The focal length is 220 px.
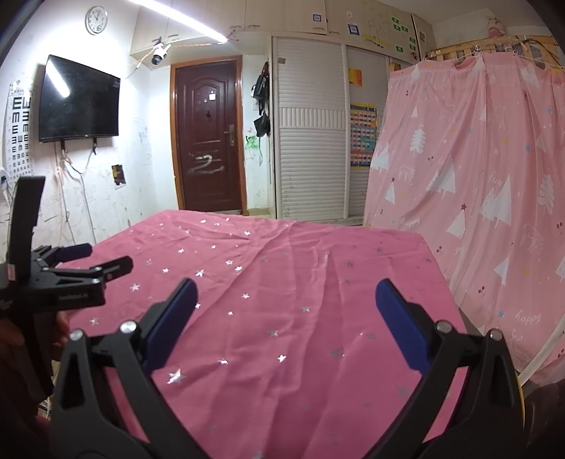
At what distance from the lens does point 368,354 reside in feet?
0.456

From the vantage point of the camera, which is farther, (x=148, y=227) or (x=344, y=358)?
(x=148, y=227)

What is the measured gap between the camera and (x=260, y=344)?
15.5 centimetres

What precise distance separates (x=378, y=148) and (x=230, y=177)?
5.838 ft

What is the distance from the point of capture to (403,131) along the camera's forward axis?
1247 mm

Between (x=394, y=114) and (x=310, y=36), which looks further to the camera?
(x=310, y=36)

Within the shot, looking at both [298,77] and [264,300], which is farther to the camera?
[298,77]

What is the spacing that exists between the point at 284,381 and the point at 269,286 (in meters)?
0.117

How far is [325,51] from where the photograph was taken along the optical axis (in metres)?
1.647

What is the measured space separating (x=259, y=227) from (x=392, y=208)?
4.156ft

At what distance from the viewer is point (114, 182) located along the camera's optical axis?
1.470m

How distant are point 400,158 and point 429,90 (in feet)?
1.723

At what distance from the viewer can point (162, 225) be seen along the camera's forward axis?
0.409 metres

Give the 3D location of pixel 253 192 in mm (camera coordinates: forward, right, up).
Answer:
(2672, -415, 380)

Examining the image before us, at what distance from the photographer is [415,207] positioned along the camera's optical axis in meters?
1.164

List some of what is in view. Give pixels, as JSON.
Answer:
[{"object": "wall-mounted television", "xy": [78, 99]}]

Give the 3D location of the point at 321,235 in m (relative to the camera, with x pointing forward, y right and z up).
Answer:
(0.352, 0.056, -0.020)

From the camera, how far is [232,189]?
2658 millimetres
